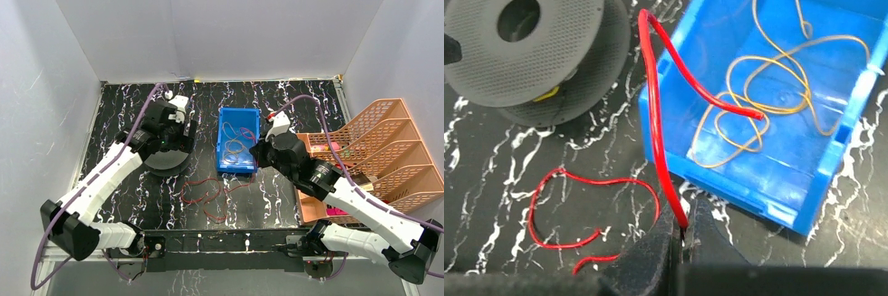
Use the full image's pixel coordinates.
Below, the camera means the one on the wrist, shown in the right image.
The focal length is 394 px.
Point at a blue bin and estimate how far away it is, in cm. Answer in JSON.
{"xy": [830, 164], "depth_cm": 25.2}
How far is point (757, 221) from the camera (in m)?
0.37
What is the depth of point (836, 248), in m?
0.34
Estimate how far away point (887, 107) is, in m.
0.36
